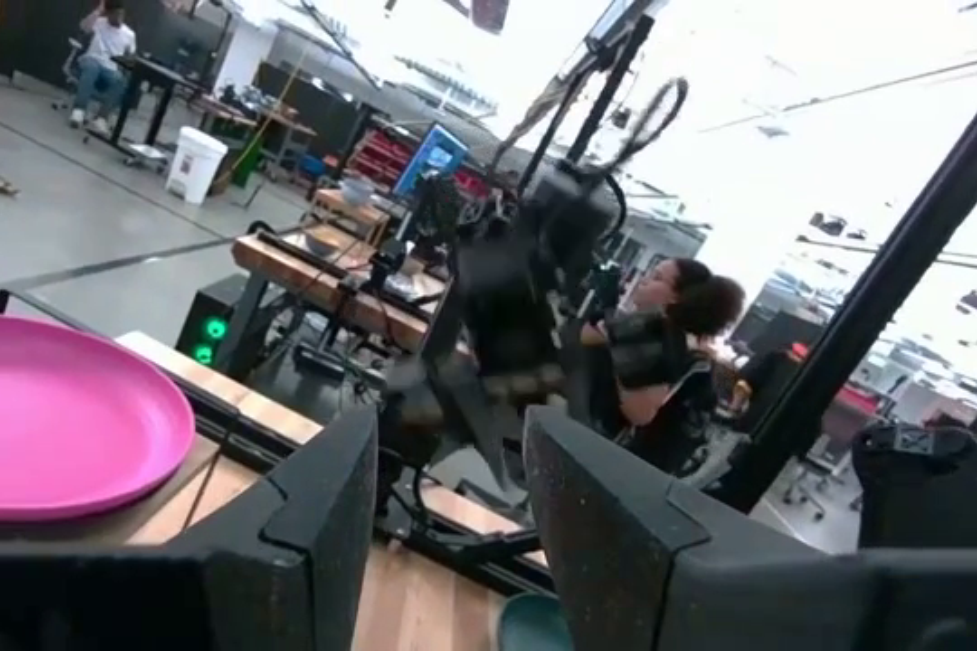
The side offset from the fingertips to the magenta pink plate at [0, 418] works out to ten inches to the left.
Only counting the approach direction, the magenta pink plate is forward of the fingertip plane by eight inches.
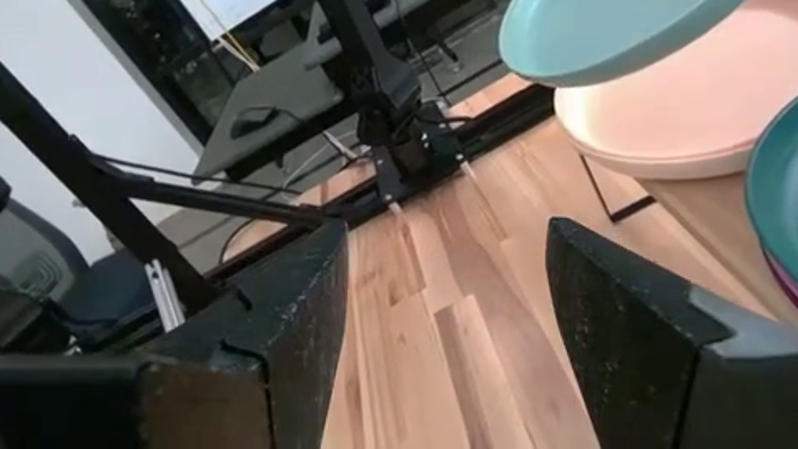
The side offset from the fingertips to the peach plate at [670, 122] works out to six inches to the right.
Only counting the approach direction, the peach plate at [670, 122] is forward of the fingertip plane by nine inches.
